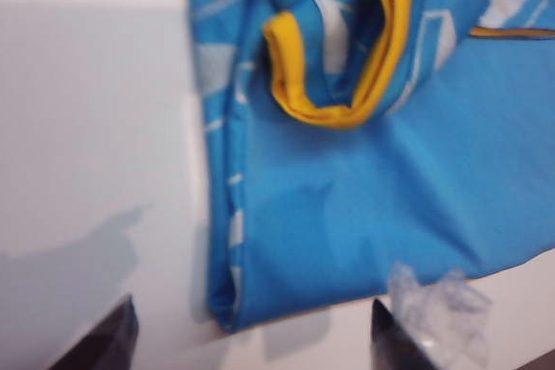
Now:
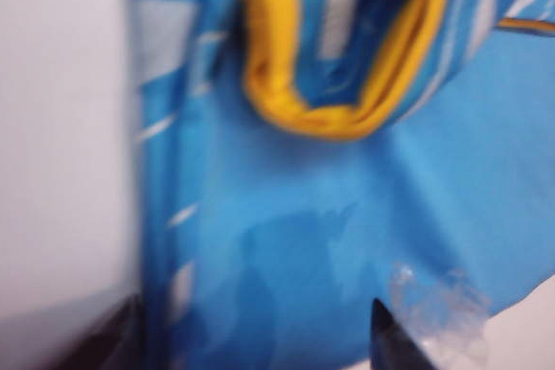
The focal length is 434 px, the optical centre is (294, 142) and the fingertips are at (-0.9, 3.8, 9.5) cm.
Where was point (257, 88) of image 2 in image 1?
[279, 97]
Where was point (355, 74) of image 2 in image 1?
[354, 81]
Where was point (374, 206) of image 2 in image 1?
[379, 181]
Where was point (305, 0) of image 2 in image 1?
[306, 37]
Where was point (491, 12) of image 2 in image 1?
[452, 33]
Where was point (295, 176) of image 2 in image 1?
[316, 157]
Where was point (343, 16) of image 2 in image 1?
[339, 45]
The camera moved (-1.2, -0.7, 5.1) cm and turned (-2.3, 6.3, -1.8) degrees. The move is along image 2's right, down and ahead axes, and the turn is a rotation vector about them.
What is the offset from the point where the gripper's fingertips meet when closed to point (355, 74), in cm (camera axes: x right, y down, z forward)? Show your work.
In image 1: (354, 81)
Lens distortion: small
Without the rotation = (354, 81) rotated by (2.3, -6.3, 1.8) degrees = (308, 65)
Disparity in x = 308 - 355 = -47 px
Pixels from centre = 308 - 294 = 14 px
Depth = (focal length * move right - pixels from centre * move ahead) / disparity = (434 * (-1.2) - 14 * 5.1) / (-47) = (-520.8 - 71.4) / (-47) = -592.2 / (-47) = 12.6 cm
Right of the camera = (x - centre x) * depth / focal length = (355 - 294) * 12.6 / 434 = 1.8 cm
Down from the camera = (y - centre y) * depth / focal length = (74 - 142) * 12.6 / 434 = -2.0 cm
Offset = (right, down, depth) - fingertips = (1.8, -2.0, 12.6) - (-0.9, 3.8, 9.5) = (2.7, -5.8, 3.1) cm
Would the fingertips close on that exact spot? no
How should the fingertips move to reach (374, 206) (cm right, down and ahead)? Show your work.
In image 1: (379, 181)
Lens distortion: small
Without the rotation = (379, 181) rotated by (2.3, -6.3, 1.8) degrees = (329, 165)
Disparity in x = 329 - 374 = -45 px
Pixels from centre = 329 - 294 = 35 px
Depth = (focal length * move right - pixels from centre * move ahead) / disparity = (434 * (-1.2) - 35 * 5.1) / (-45) = (-520.8 - 178.5) / (-45) = -699.3 / (-45) = 15.5 cm
Right of the camera = (x - centre x) * depth / focal length = (374 - 294) * 15.5 / 434 = 2.9 cm
Down from the camera = (y - centre y) * depth / focal length = (206 - 142) * 15.5 / 434 = 2.3 cm
Offset = (right, down, depth) - fingertips = (2.9, 2.3, 15.5) - (-0.9, 3.8, 9.5) = (3.8, -1.5, 6.0) cm
Would the fingertips close on that exact spot? no
